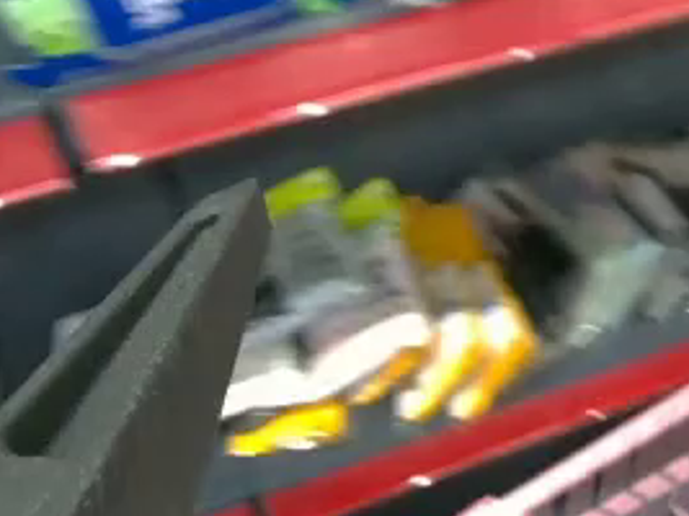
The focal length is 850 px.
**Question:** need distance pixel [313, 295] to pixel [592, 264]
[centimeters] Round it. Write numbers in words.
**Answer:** twenty-seven centimetres

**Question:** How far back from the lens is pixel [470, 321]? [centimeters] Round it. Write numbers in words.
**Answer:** seventy-nine centimetres

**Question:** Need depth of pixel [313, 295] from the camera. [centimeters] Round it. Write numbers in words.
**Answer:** seventy-nine centimetres

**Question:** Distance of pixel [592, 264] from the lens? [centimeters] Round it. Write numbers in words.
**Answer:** eighty centimetres

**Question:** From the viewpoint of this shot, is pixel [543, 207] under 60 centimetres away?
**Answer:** no

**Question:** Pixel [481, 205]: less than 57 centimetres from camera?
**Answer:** no

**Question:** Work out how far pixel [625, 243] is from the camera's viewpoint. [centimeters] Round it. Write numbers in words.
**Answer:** eighty-one centimetres

